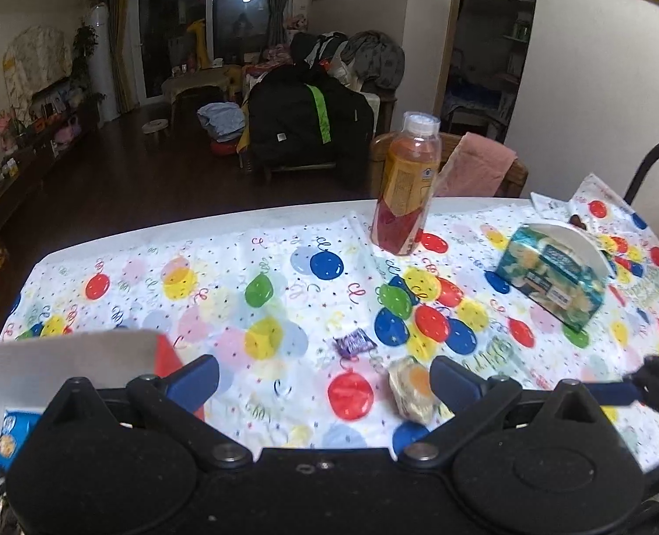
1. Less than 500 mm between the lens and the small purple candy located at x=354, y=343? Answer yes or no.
yes
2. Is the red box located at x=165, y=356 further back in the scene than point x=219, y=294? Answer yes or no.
no
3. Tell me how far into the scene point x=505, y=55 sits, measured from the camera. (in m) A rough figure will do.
2.43 m
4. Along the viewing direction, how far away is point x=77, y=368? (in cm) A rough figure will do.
21 cm
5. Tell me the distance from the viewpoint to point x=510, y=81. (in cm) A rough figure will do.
228 cm
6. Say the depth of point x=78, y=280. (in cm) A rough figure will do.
37 cm
